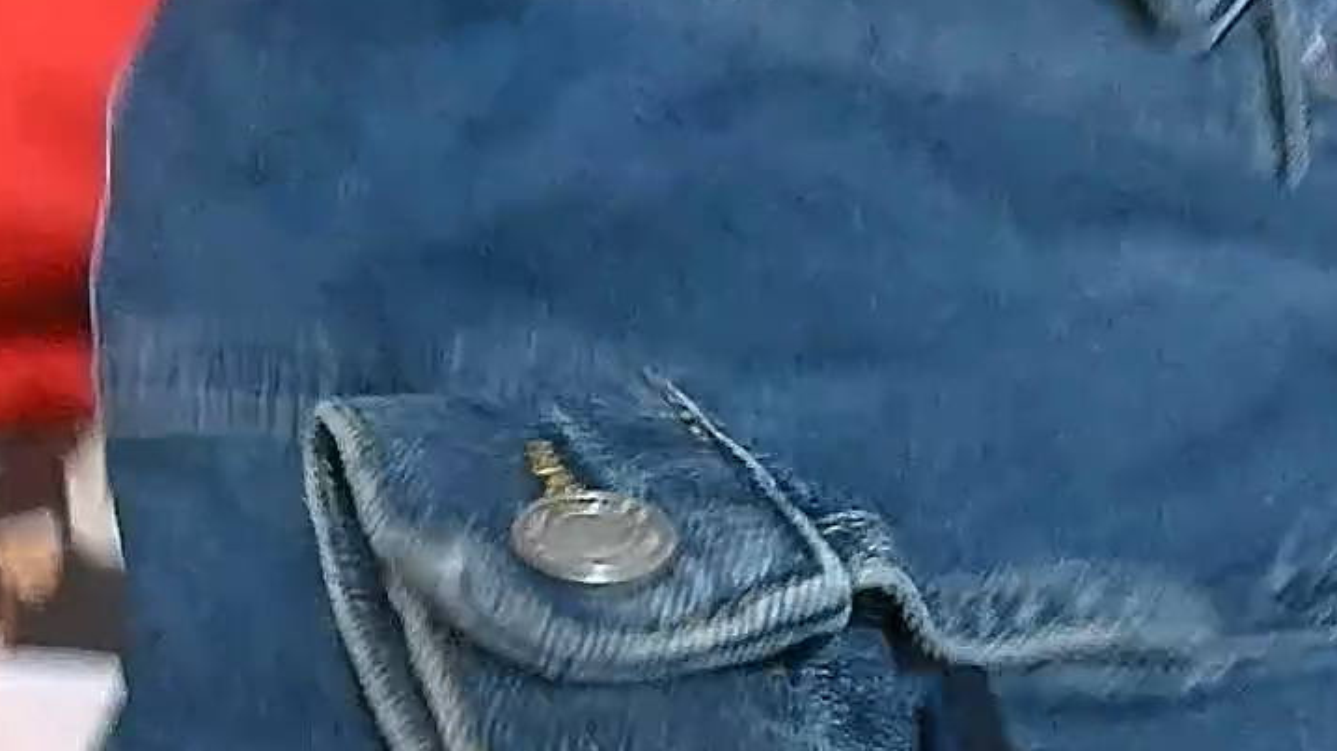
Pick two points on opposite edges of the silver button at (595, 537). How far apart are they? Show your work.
True size ≈ 1.7 cm
Opposite edges: (511, 532), (675, 543)
Size in pixels = √((675 − 511)² + (543 − 532)²) = 164 px
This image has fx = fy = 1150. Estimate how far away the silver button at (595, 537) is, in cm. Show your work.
Depth = focal length × true size / size in pixels = 1150 × 1.7 / 164 = 11.9 cm
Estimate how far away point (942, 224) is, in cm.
18.5
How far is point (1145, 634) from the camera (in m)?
0.143
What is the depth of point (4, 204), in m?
0.167
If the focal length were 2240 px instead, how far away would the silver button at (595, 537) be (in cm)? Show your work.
Depth = focal length × true size / size in pixels = 2240 × 1.7 / 164 = 23.2 cm
